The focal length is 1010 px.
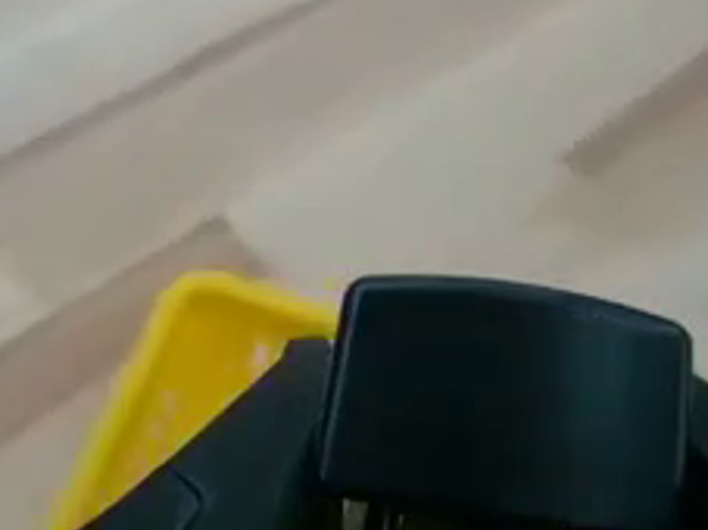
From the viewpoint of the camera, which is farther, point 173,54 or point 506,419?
point 173,54

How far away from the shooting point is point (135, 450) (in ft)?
0.76

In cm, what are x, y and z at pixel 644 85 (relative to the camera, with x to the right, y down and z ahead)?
(9.5, -5.9, 32.7)

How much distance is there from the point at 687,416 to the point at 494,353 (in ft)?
0.06

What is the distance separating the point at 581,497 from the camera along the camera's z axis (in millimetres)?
76

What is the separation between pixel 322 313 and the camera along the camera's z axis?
0.25 meters

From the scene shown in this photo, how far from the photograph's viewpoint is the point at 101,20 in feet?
1.06

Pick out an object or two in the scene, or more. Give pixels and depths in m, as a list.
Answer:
- stapler [503, 391]: 0.077 m

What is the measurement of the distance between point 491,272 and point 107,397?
0.362ft

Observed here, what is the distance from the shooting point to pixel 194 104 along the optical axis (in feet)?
1.01

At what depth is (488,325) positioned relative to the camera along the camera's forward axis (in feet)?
0.26

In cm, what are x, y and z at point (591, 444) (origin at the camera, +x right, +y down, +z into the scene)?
(1.8, 1.4, 7.7)

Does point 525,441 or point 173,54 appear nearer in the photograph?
point 525,441

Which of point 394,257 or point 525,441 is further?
point 394,257

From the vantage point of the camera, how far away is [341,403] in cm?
8.0

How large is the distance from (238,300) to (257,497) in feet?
0.58

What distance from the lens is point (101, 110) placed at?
0.30m

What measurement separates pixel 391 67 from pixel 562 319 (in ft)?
0.83
